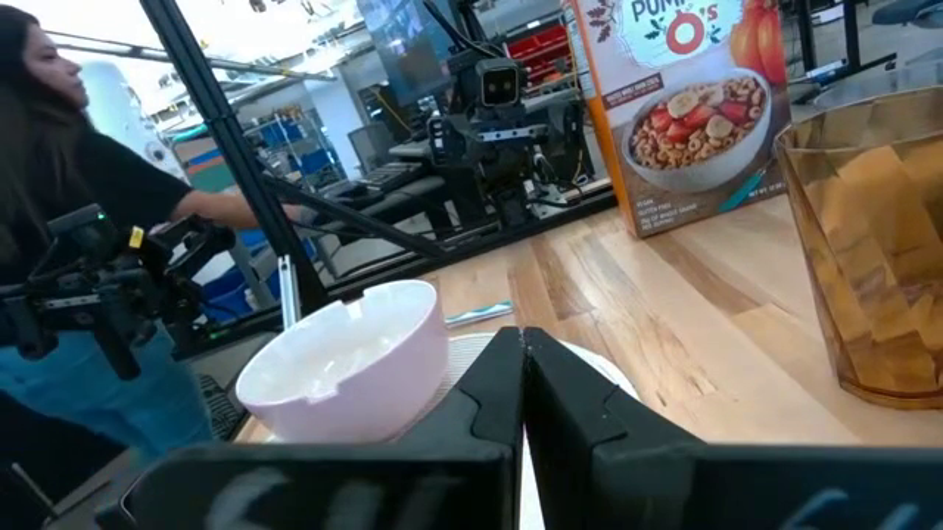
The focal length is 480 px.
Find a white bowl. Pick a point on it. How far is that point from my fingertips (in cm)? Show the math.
Where the fingertips would meet: at (523, 351), depth ≈ 10.9 cm
White bowl: at (693, 178), depth ≈ 59.0 cm
Forward = object depth − fingertip depth = 59.0 − 10.9 = 48.1 cm
Right of the fingertips ≈ 25.7 cm
Down from the fingertips ≈ -13.2 cm
Total distance = √(forward² + right² + down²) = √(48.1² + 25.7² + (-13.2)²) = 56.1 cm
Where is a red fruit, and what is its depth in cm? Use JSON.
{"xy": [696, 118], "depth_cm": 56.5}
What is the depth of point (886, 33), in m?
4.37
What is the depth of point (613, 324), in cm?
45.5
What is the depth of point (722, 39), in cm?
53.8
